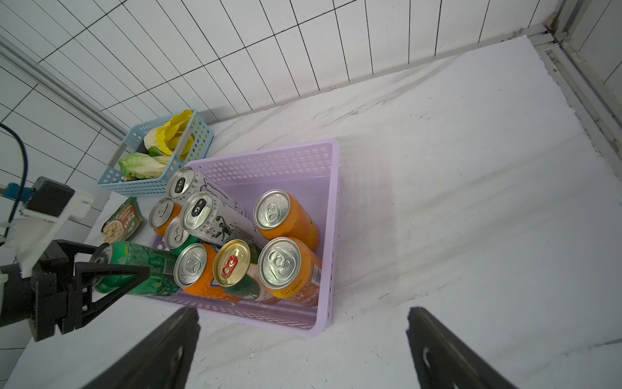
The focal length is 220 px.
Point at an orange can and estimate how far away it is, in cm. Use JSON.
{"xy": [290, 265], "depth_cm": 24.0}
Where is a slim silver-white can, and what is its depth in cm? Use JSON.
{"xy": [212, 222], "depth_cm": 28.2}
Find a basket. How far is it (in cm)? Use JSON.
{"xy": [150, 187], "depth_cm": 54.3}
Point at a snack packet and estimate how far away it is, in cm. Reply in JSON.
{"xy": [124, 222], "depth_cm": 58.6}
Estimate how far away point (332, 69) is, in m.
0.52
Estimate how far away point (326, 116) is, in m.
0.50
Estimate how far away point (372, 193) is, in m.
0.37
